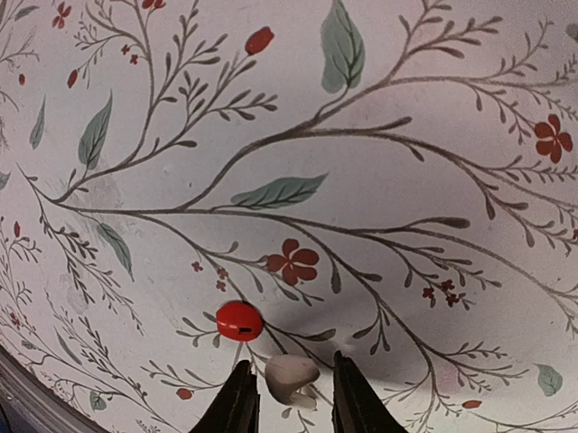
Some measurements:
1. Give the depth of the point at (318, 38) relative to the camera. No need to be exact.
0.07m.
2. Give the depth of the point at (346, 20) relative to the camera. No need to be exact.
0.07m.
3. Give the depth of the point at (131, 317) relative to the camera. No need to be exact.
0.12m.
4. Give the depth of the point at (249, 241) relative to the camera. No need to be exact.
0.09m.
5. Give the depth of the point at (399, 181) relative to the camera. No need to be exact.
0.08m.
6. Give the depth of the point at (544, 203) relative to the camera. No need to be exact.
0.07m.
